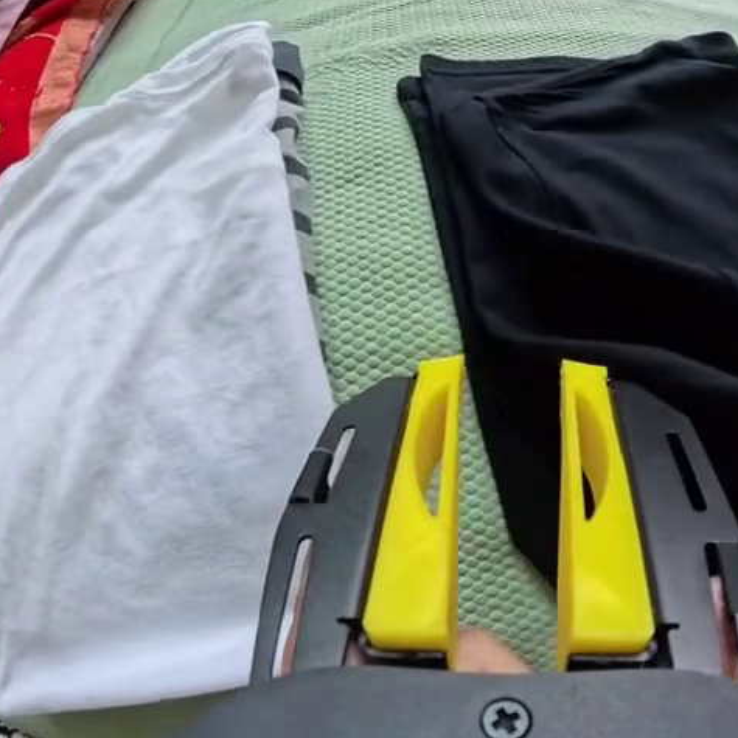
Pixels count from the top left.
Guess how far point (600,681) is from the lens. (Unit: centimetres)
4.2 centimetres, roughly.
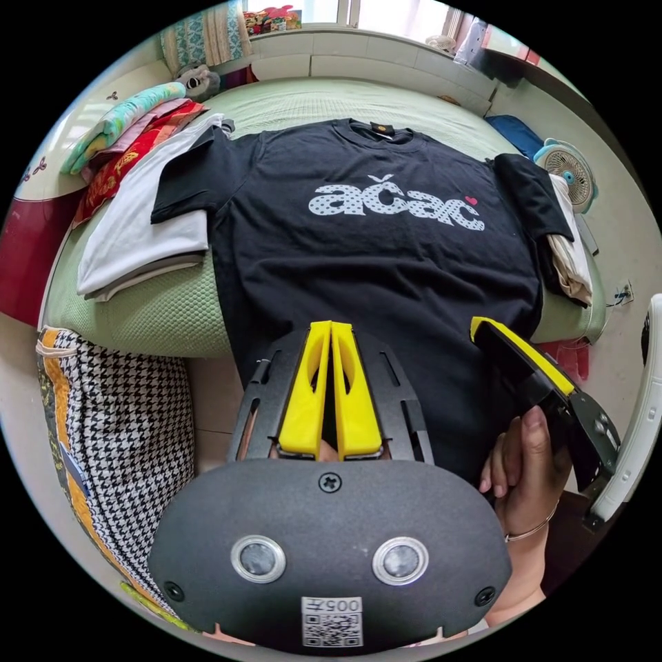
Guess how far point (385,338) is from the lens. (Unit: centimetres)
18.2 centimetres, roughly.
